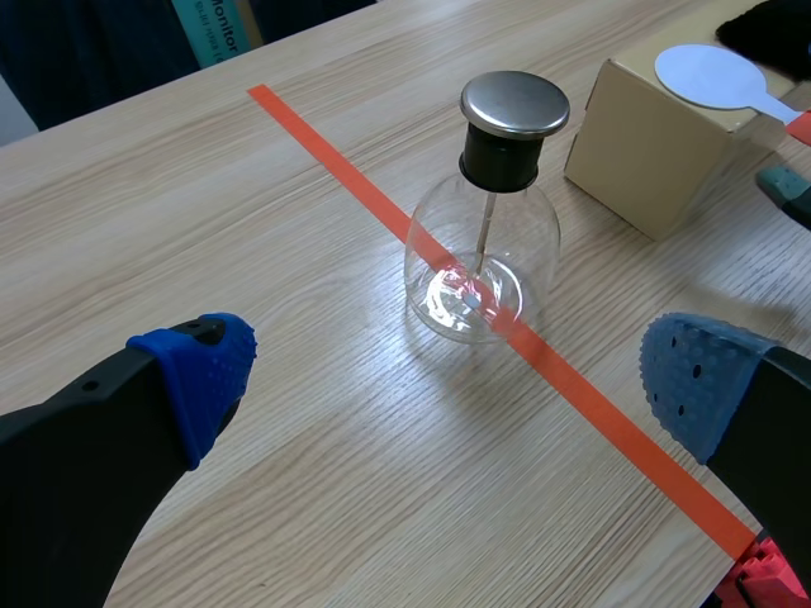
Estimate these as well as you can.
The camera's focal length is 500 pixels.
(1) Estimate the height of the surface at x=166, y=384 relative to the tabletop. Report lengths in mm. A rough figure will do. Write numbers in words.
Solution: two hundred ten millimetres
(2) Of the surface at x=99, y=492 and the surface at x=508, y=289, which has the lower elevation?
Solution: the surface at x=508, y=289
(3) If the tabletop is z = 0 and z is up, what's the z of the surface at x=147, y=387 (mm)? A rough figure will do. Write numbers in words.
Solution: two hundred fourteen millimetres
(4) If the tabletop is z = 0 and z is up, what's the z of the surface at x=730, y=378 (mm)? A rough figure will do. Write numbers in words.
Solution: two hundred eleven millimetres
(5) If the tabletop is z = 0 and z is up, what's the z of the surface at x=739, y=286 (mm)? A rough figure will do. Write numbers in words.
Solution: zero millimetres
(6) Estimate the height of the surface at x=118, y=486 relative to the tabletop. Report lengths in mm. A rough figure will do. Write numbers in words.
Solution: two hundred ten millimetres
